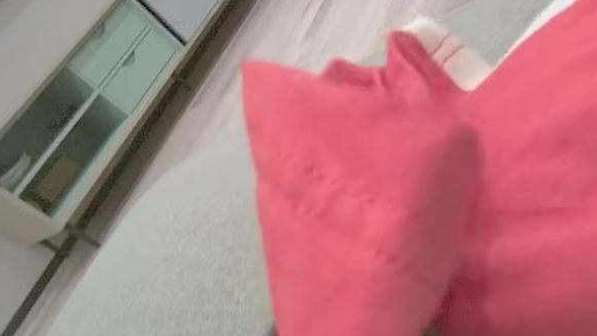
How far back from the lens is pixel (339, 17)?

5.5 ft

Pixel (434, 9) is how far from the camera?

4.1 ft

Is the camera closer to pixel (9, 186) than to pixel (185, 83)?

yes

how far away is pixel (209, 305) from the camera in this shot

0.9 ft

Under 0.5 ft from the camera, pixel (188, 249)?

no

